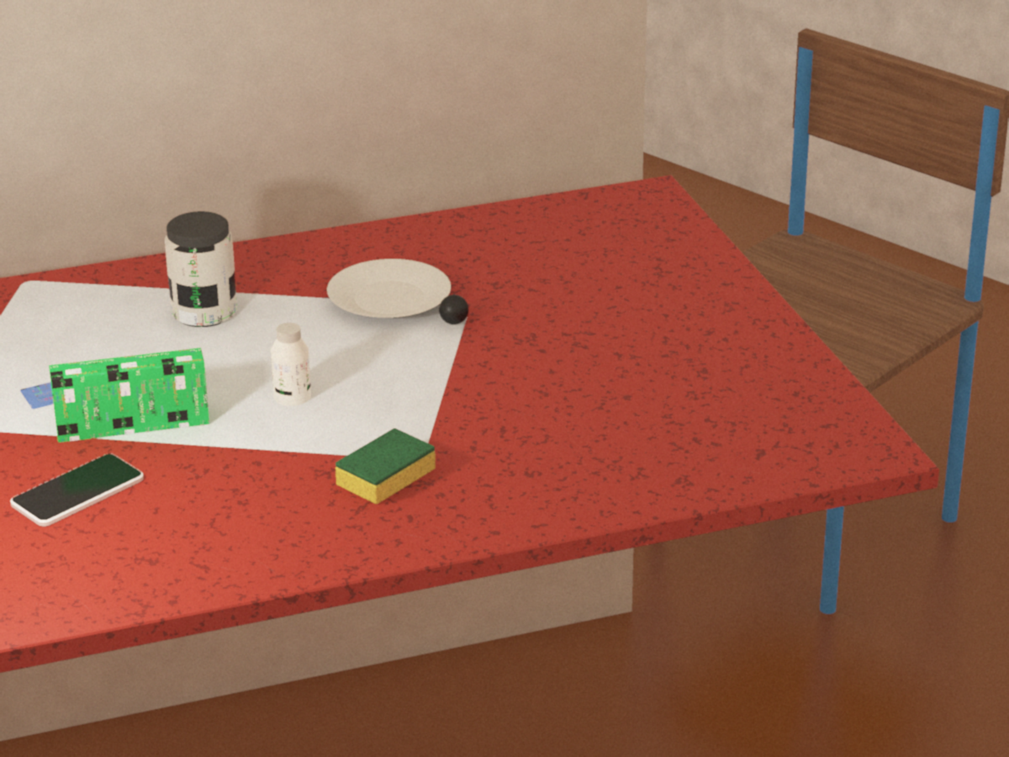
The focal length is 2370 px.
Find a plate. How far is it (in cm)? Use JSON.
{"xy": [388, 288], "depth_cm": 321.6}
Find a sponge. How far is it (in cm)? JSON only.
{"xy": [385, 465], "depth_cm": 277.8}
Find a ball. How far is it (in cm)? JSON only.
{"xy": [453, 309], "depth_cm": 311.0}
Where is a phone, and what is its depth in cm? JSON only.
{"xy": [76, 489], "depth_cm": 278.2}
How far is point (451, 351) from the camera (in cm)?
307.5
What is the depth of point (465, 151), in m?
3.56
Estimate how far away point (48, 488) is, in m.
2.79
